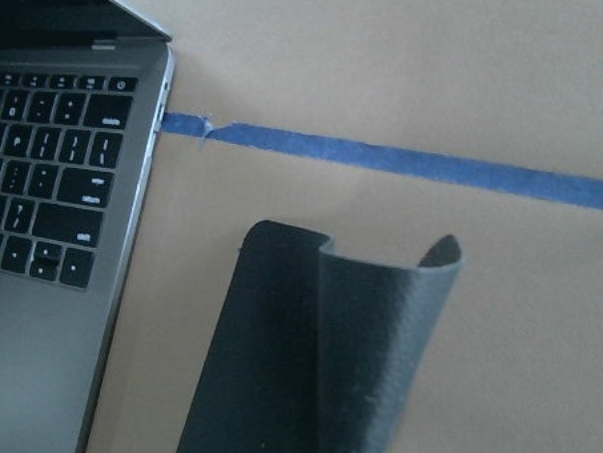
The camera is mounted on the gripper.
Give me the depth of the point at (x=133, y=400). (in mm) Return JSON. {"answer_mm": 259}
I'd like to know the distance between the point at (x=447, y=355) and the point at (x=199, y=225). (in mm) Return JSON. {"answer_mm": 117}
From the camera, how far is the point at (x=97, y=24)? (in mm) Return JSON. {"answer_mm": 279}
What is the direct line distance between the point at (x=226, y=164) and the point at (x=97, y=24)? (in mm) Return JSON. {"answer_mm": 90}
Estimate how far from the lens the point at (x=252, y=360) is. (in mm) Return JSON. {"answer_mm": 239}
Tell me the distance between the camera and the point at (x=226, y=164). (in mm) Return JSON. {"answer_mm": 266}
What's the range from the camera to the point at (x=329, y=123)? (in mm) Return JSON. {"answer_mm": 253}
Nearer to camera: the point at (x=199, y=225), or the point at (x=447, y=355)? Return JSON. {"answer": "point at (x=447, y=355)"}
